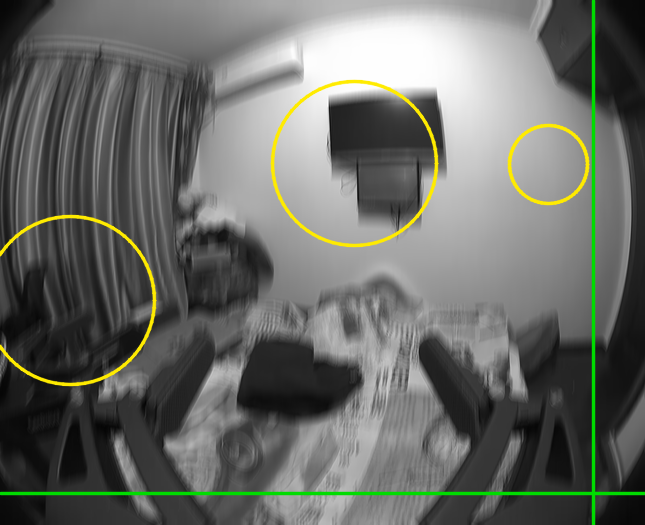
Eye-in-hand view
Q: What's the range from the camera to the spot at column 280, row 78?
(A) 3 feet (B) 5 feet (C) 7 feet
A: B
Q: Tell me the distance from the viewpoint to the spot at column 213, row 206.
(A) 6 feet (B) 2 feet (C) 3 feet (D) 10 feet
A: A
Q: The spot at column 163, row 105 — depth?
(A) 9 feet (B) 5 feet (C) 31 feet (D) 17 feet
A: B
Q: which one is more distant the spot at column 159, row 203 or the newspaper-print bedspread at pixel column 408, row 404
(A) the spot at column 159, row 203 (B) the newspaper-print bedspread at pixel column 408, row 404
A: A
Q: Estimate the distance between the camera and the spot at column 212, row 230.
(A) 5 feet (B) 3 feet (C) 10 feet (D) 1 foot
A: A
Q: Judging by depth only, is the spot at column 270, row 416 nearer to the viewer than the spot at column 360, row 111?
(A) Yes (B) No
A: A
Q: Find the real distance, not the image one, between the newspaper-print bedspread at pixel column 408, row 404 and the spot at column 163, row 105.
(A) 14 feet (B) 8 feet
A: B
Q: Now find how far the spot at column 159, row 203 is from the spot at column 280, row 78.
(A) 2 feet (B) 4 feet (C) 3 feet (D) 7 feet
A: B
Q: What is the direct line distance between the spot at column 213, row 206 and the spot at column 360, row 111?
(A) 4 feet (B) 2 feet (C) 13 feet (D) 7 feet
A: A
